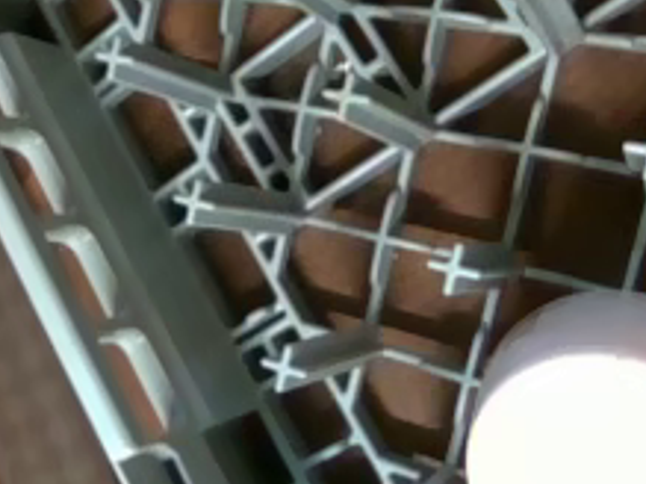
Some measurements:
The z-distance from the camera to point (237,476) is 0.315 m.
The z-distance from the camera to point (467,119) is 0.334 m.
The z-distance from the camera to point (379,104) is 0.273 m.
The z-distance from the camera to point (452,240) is 0.340 m.
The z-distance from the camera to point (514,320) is 0.325 m.
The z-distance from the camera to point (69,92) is 0.355 m.
